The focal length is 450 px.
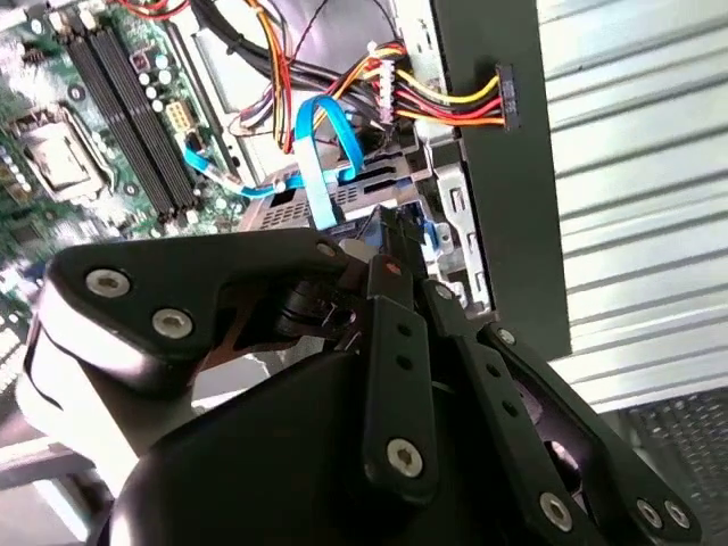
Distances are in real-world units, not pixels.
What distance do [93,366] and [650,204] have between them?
44.5cm

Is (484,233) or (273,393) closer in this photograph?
(273,393)

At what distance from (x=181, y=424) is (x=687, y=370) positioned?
56.9 cm

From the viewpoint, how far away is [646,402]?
0.505 m

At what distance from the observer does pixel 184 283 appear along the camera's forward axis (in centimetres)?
7.9

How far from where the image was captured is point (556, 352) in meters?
0.243

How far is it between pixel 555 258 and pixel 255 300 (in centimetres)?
16.4

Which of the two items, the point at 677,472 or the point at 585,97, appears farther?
the point at 677,472

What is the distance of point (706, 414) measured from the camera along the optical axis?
0.521 metres

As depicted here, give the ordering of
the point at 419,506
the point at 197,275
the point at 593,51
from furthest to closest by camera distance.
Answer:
the point at 593,51, the point at 197,275, the point at 419,506

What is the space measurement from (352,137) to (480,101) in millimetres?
94

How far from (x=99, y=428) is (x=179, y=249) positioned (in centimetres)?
3.4

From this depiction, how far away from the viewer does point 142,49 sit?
12.10 inches

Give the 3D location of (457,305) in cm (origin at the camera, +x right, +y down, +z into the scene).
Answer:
(2.7, 1.0, 12.7)

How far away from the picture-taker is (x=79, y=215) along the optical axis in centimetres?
36.8

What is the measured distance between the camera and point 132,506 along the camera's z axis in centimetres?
5.1

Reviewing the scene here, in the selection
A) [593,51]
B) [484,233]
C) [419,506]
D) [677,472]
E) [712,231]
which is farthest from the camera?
[677,472]

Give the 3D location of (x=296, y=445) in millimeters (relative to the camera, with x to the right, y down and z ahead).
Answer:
(-10, 26, 65)

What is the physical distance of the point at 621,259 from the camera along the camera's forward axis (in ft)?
1.377

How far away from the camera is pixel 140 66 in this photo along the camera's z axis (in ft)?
1.014

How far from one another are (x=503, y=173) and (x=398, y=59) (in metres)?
0.065

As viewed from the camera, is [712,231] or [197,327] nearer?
[197,327]

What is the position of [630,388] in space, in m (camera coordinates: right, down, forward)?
(0.298, 0.131, 0.495)
